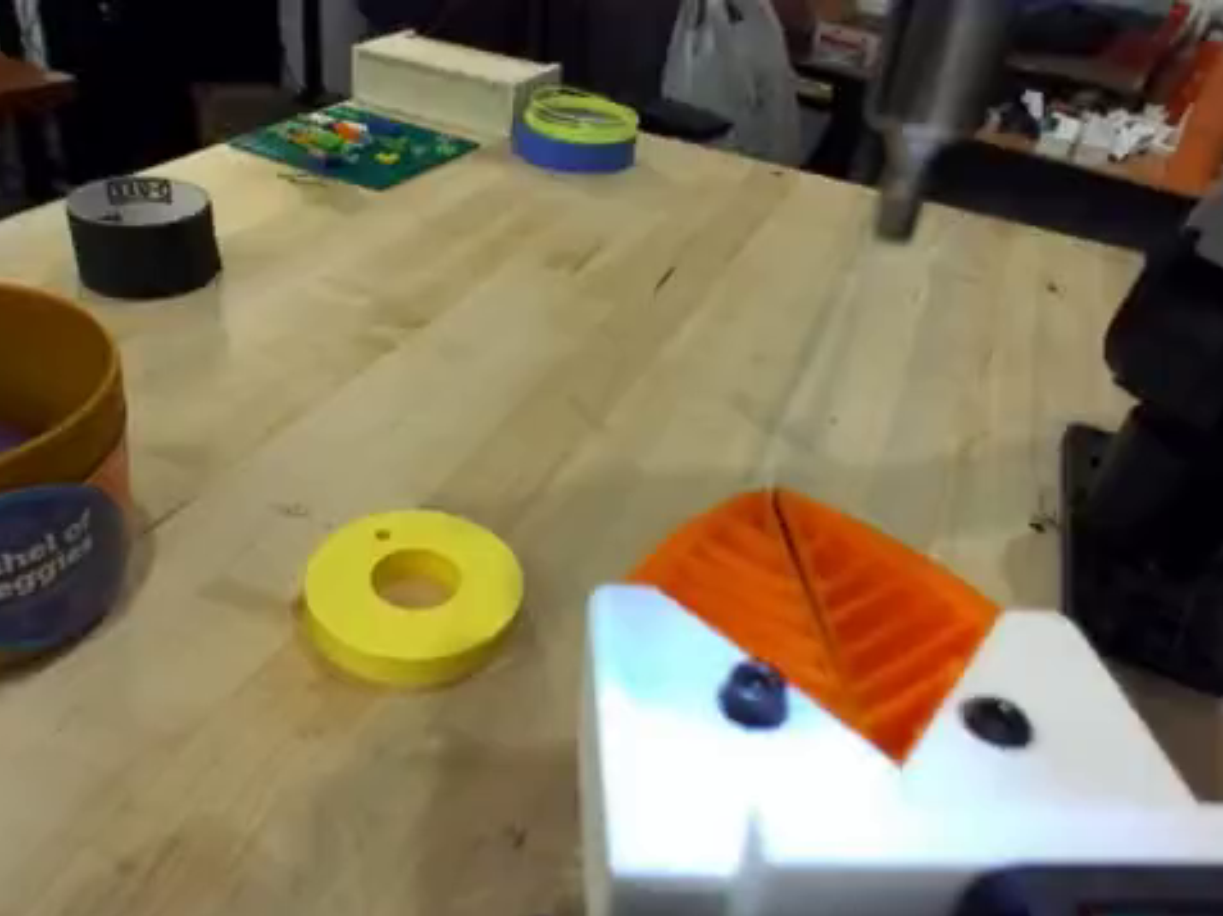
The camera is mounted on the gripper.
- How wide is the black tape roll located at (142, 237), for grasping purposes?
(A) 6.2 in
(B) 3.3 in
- B
